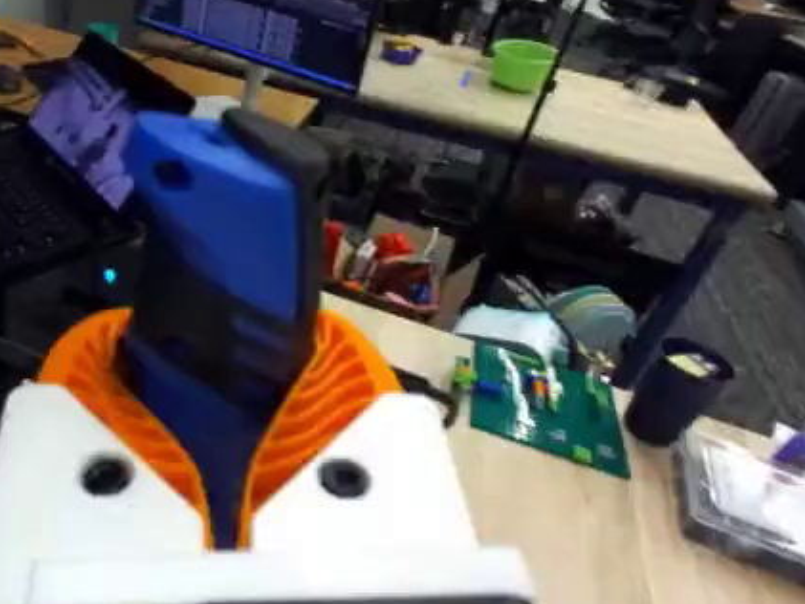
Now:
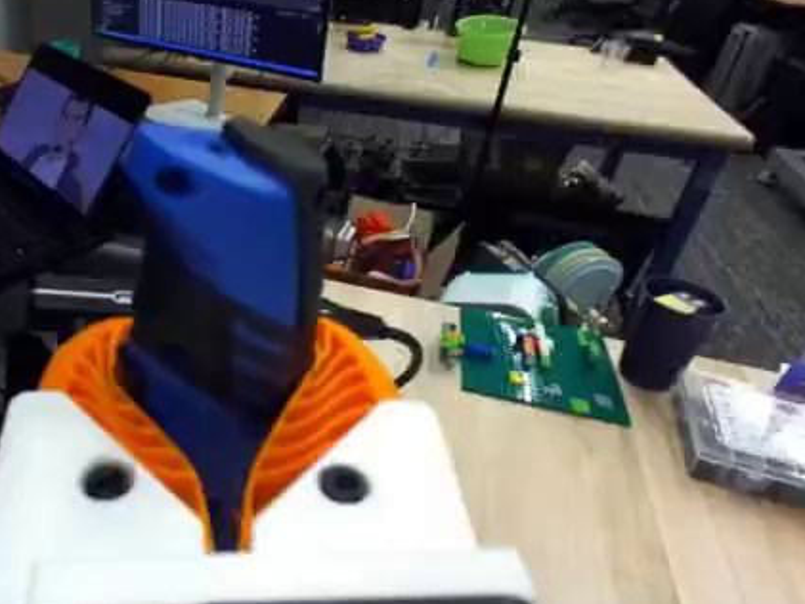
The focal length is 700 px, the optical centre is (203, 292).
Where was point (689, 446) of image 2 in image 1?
[684, 505]
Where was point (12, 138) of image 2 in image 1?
[48, 120]
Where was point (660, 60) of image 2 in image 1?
[691, 102]
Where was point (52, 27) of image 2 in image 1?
[92, 9]
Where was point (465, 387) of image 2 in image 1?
[473, 423]
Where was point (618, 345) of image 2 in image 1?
[625, 396]
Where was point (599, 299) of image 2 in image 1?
[608, 343]
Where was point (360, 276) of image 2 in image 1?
[376, 297]
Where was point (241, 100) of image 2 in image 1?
[274, 101]
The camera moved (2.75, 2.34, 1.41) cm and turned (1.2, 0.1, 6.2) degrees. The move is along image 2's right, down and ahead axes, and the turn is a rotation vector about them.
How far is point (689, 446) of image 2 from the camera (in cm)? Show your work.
In image 1: (684, 505)
Lens distortion: small
With the camera's turn undone = (684, 505) rotated by (-1.2, -0.1, -6.2) degrees = (706, 467)
Disparity in y = 467 - 446 = 21 px
Pixels from centre = 467 - 292 = 175 px
Depth = (focal length * move down - pixels from centre * move ahead) / disparity = (700 * 2.34 - 175 * 1.41) / 21 = (1638 - 246.75) / 21 = 1391.25 / 21 = 66.2 cm
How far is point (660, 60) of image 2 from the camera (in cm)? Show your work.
In image 1: (691, 102)
Lens distortion: small
With the camera's turn undone = (691, 102) rotated by (-1.2, -0.1, -6.2) degrees = (664, 67)
Disparity in y = 67 - 60 = 7 px, too small to triangulate
Depth ~ 253.9 cm
